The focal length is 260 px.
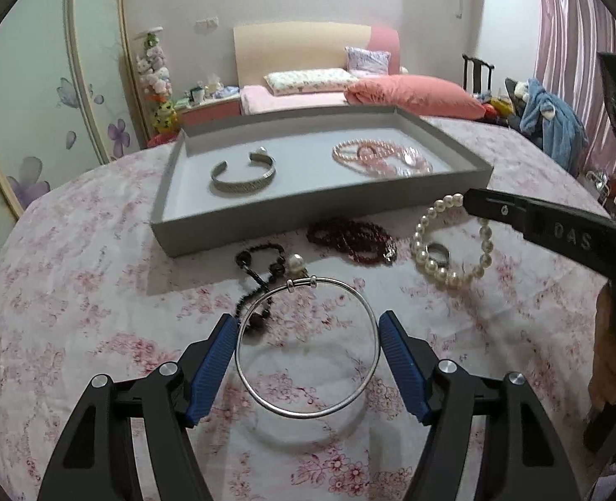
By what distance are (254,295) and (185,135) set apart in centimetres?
26.0

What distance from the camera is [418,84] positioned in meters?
1.052

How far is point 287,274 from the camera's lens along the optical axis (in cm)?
16.8

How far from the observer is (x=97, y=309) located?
14.4 centimetres

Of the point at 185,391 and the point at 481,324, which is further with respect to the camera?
the point at 481,324

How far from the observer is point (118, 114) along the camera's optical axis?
1.234m

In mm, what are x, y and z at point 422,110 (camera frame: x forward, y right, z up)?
(1050, 566, 694)

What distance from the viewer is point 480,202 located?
5.34 inches

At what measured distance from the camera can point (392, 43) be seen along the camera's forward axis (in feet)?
5.595

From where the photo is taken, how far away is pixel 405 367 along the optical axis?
8.1 cm

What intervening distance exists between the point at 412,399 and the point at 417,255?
0.407 ft

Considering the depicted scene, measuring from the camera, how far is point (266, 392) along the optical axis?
117 millimetres

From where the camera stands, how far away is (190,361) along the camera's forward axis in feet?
0.257

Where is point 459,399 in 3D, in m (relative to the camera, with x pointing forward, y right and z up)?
(0.056, 0.044, -0.043)

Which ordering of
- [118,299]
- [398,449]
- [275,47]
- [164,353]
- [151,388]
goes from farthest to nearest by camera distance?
[275,47]
[118,299]
[164,353]
[398,449]
[151,388]

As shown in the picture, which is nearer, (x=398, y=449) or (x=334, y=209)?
(x=398, y=449)

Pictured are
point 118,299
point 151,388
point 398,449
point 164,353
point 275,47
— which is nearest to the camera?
point 151,388

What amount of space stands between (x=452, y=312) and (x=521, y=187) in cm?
26.8

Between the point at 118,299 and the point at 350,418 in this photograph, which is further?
the point at 118,299

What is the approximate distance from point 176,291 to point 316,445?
130 millimetres

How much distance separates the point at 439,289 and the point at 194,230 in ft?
0.570

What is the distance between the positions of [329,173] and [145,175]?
0.235 meters

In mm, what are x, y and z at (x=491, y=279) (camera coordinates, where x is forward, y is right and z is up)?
(161, 142, -22)
